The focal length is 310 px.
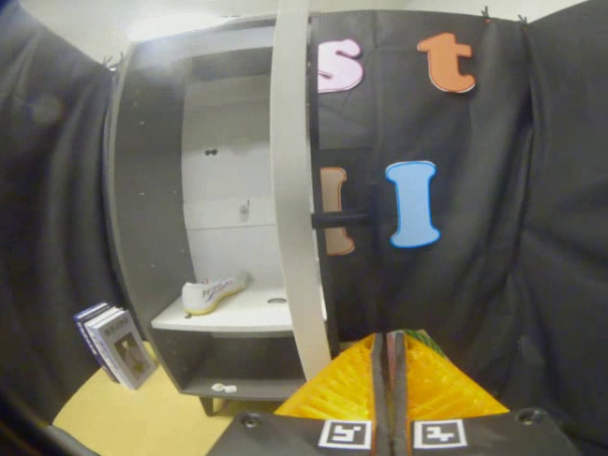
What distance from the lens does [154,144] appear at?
1.948 feet

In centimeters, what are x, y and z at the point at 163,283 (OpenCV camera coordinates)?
(-31.3, 13.4, 60.9)

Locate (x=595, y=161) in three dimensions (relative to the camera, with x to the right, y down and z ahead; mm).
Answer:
(670, -182, 464)

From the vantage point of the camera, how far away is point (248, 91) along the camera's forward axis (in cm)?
70.7

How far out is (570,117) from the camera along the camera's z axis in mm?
517

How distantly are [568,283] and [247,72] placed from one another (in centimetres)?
105.9

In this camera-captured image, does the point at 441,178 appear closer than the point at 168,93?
No

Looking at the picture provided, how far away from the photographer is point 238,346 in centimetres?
74.2

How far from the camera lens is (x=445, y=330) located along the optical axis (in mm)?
895

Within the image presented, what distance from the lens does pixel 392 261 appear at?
92.2 cm

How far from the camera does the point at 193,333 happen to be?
2.306 feet

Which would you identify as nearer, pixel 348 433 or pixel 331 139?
pixel 348 433

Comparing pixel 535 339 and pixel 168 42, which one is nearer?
pixel 168 42

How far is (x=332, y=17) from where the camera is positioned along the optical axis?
32.44 inches

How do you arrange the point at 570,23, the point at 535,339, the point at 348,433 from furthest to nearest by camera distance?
1. the point at 535,339
2. the point at 570,23
3. the point at 348,433

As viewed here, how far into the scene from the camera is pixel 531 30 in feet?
1.834

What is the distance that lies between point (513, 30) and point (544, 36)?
0.131 metres

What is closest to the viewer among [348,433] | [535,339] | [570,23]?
[348,433]

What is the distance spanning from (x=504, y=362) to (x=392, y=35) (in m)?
1.380

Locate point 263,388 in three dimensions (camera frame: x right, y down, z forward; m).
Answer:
(-0.110, 0.376, 0.559)

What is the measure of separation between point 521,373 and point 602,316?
46.5 centimetres

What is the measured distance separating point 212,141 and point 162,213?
0.238 metres

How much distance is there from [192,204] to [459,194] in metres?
0.744
